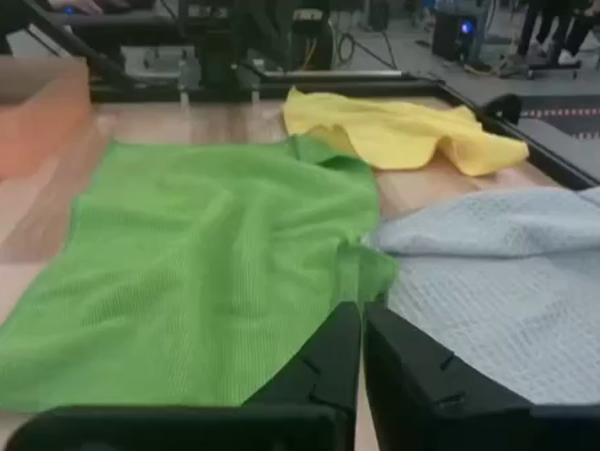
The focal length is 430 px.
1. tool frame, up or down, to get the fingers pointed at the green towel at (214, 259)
down
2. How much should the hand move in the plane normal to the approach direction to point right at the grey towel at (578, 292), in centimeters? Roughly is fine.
right 18cm, down 9cm
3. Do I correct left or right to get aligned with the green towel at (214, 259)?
left
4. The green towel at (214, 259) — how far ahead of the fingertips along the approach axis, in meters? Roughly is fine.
~0.21m
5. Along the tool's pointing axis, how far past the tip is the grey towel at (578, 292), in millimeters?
~182mm
